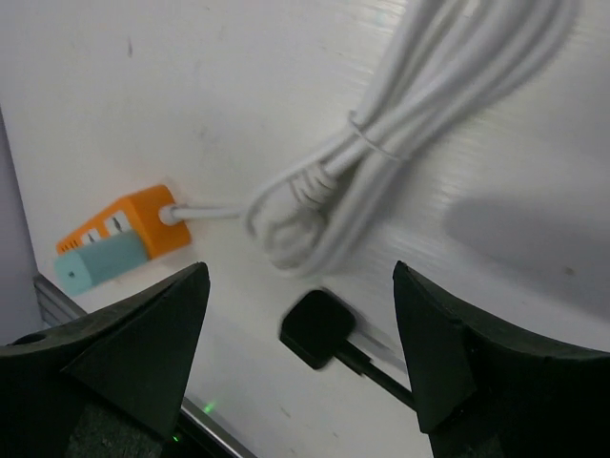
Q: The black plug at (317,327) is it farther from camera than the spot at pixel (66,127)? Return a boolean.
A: false
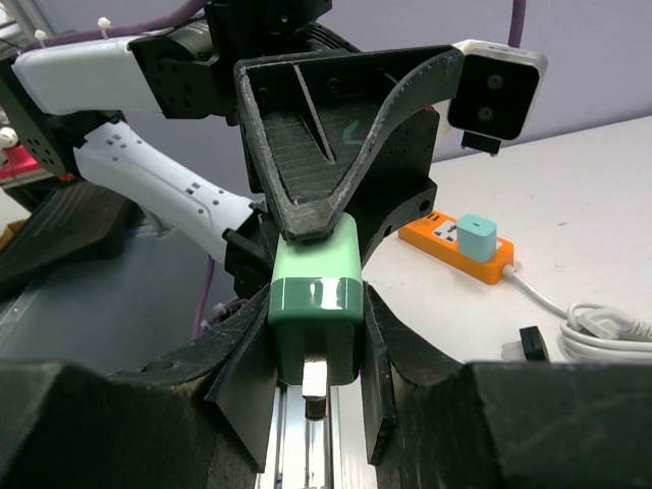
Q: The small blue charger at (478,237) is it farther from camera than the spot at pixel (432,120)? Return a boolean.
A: true
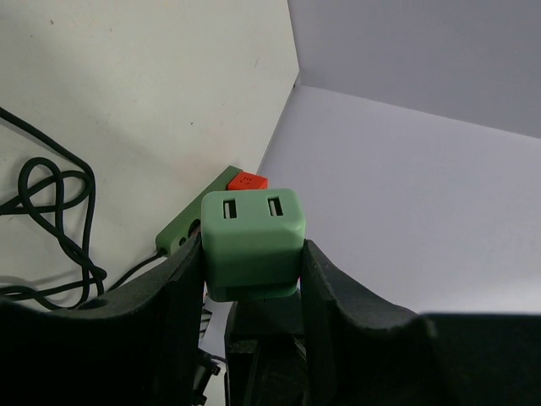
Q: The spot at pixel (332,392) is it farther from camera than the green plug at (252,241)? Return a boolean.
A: false
